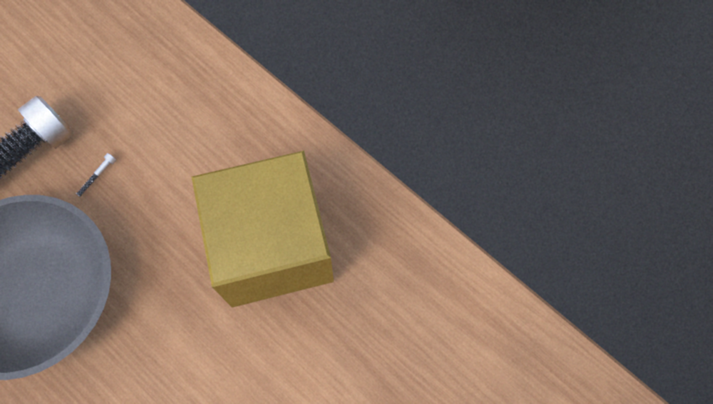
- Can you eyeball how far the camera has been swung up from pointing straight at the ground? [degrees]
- 19°
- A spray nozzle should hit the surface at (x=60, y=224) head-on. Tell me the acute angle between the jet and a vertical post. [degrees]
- 48°
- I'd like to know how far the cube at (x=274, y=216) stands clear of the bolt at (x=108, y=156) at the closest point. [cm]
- 5.6 centimeters
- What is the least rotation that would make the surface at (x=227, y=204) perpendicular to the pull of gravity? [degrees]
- 0°
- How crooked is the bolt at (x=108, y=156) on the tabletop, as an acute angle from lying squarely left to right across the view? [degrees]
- 56°
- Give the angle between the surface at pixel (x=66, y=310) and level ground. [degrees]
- 0°
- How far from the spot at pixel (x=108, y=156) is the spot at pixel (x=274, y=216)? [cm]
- 10.8 centimeters
